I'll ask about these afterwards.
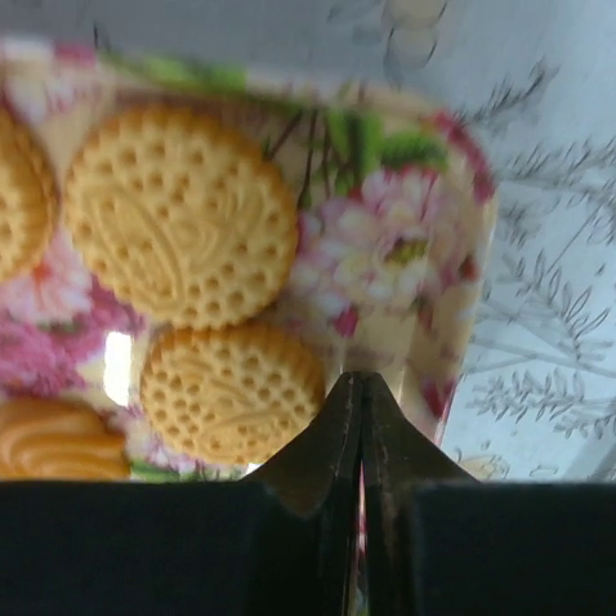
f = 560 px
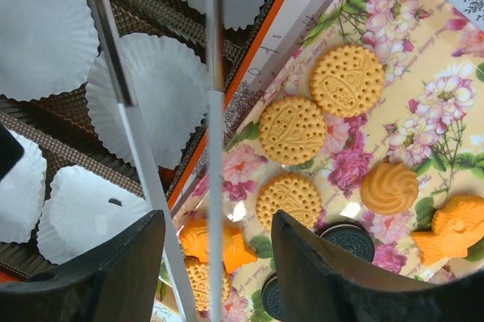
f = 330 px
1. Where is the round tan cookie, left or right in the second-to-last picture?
Left.
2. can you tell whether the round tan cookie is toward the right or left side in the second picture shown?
Right.
